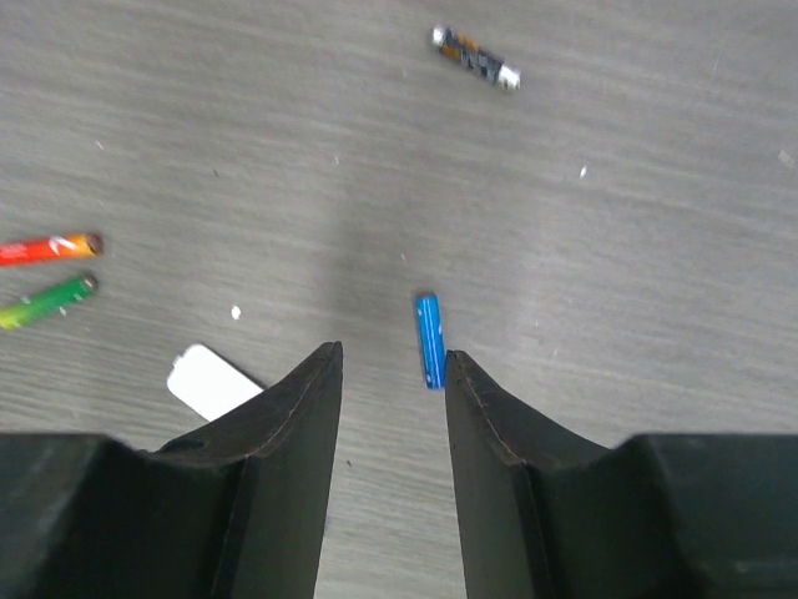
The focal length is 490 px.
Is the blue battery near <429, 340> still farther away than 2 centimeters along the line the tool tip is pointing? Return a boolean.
true
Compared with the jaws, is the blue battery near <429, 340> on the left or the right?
From what I can see, right.
